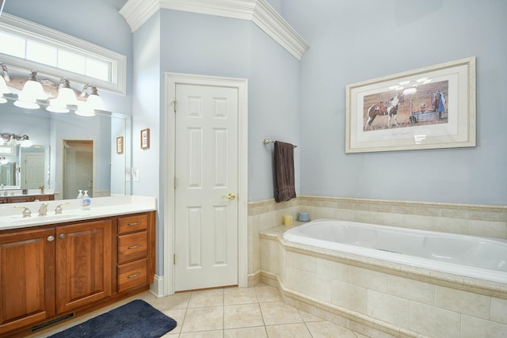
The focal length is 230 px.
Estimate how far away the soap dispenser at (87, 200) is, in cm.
226.2
